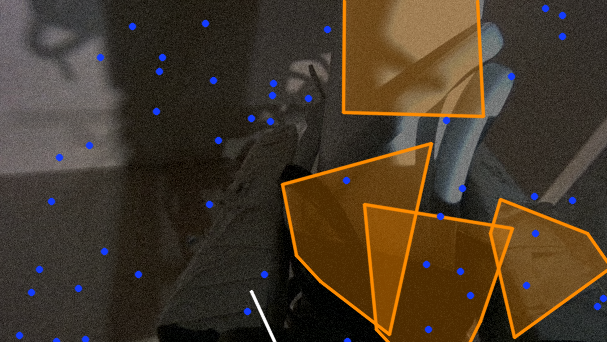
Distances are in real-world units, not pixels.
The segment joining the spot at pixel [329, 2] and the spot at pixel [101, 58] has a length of 13.5 cm.
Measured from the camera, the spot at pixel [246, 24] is 24.0 cm away.
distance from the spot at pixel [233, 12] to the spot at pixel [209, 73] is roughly 4.3 cm
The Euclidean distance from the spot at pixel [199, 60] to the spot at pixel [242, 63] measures 2.6 cm.
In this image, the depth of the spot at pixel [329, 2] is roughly 24.4 cm.
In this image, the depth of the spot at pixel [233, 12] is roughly 23.2 cm.
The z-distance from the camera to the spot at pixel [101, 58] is 23.0 cm.
